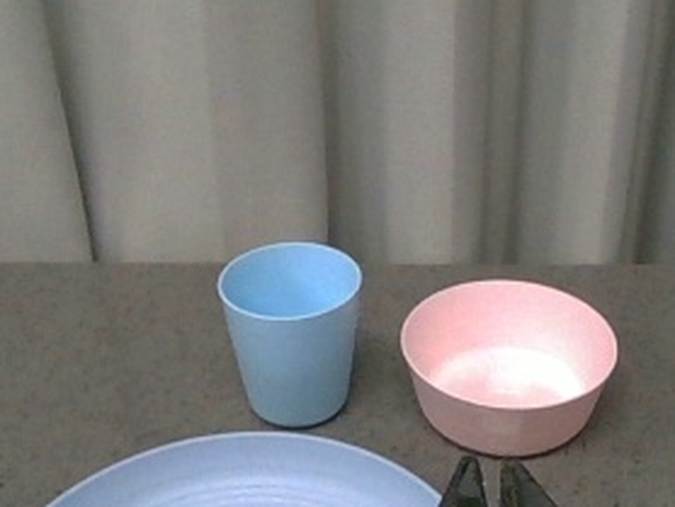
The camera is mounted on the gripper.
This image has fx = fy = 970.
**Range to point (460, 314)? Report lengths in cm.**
58.7 centimetres

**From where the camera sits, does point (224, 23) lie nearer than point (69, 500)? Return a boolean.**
false

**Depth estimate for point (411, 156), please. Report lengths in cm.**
67.1 centimetres

